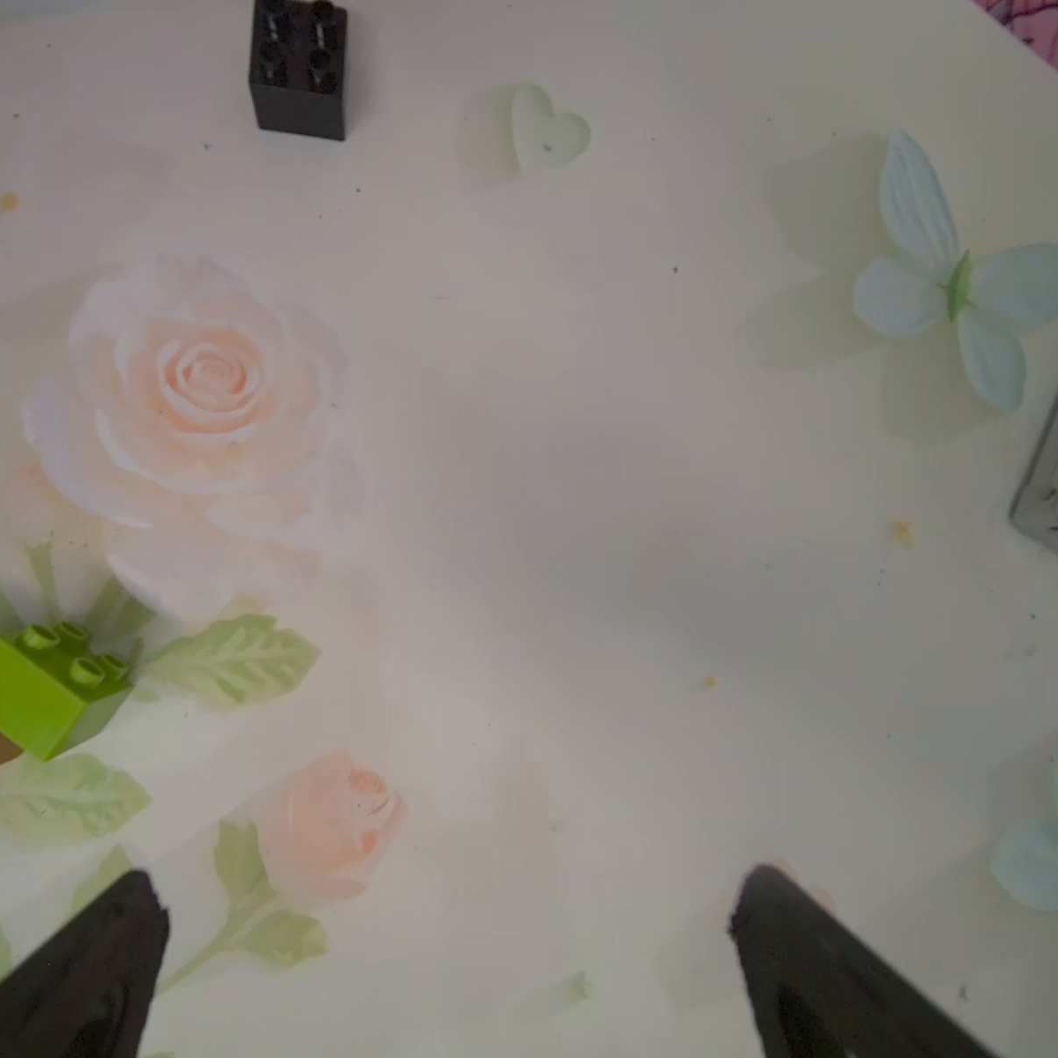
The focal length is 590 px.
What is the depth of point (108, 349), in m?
0.208
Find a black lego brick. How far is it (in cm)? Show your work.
Pixel: (298, 72)
Edges: (248, 69), (345, 71)
Size in the image = sqrt((345 - 248)**2 + (71 - 69)**2) = 97 px
Actual size ~ 3.2 cm
Depth = focal length * actual size / size in the image = 590 * 3.2 / 97 = 19.5 cm
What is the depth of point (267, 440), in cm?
21.3
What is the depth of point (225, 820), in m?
0.203
